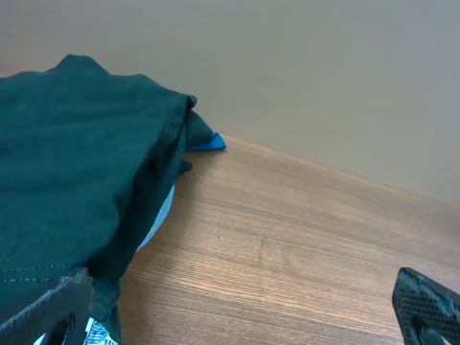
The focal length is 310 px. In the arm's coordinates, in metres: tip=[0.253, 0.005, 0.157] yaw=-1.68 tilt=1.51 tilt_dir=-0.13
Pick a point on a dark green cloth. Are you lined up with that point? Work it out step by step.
Dark green cloth: at (34, 172)
Where the gripper would land, going straight down: below the image
Offset right in the image ≈ -0.130 m
Offset up in the image ≈ 0.126 m
Image right, in the arm's axes = (cos(yaw), sin(yaw)) = (cos(-1.68), sin(-1.68)) = (-0.109, -0.994)
Image up, in the arm's axes = (-sin(yaw), cos(yaw)) = (0.994, -0.109)
Move = offset right × image right + offset up × image up = -0.130 × (-0.109, -0.994) + 0.126 × (0.994, -0.109) = (0.139, 0.115) m
Goal = tip + move = (0.253, 0.005) + (0.139, 0.115) = (0.392, 0.120) m
Length of the move = √(0.139² + 0.115²) = 0.180 m
Lined up (within 0.02 m)? 0.180 ≥ 0.02, so no
